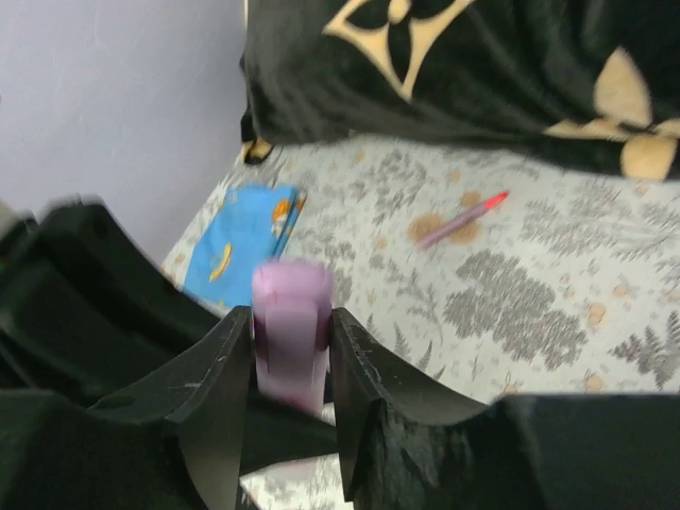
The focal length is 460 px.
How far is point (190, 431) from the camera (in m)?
0.068
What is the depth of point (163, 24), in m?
0.658
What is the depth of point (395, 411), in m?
0.065
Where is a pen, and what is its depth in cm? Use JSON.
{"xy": [474, 213], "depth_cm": 46.5}
